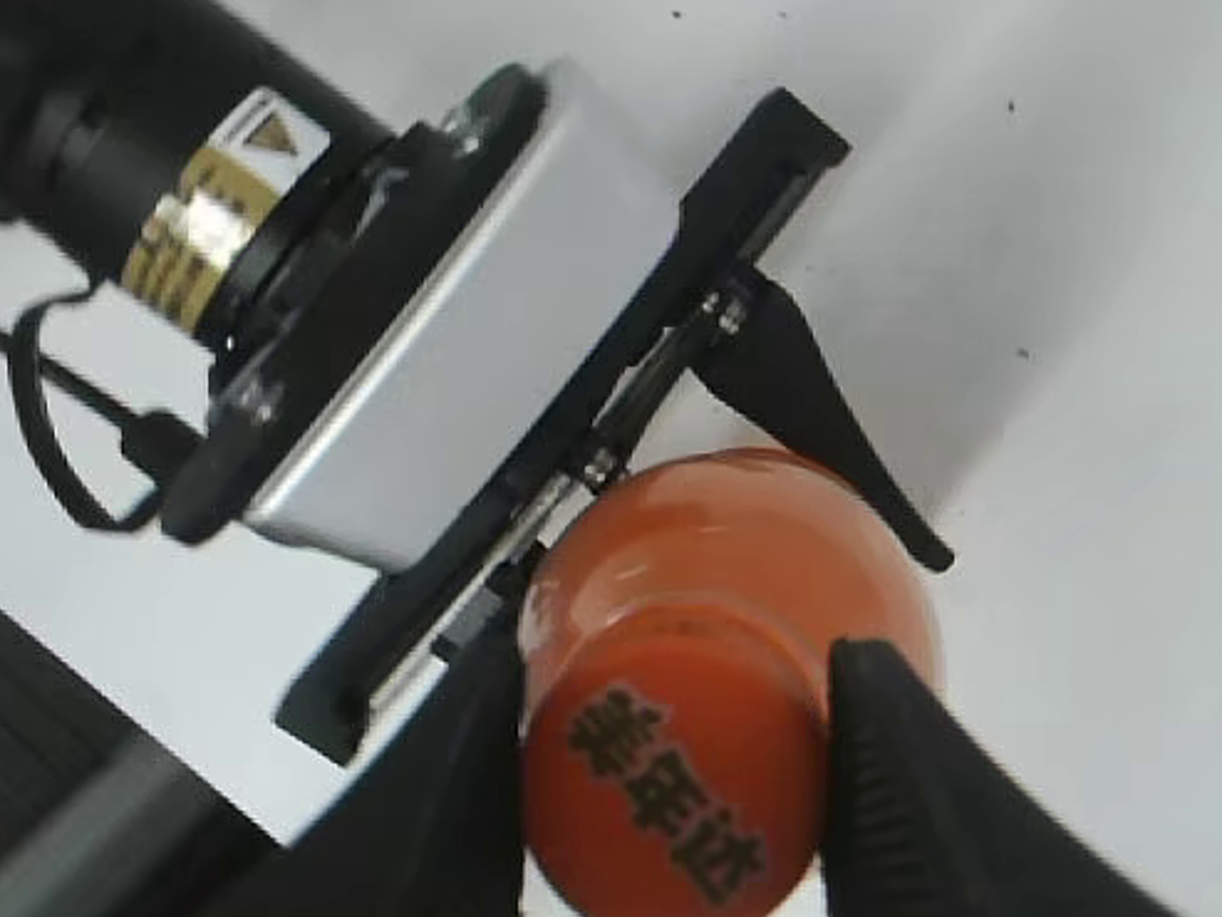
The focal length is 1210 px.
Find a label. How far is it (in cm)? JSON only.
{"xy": [266, 142], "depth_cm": 21.7}
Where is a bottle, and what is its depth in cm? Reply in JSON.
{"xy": [633, 685], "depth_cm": 11.0}
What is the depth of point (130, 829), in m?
0.713
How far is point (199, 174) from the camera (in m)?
0.214
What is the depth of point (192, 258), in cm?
21.9
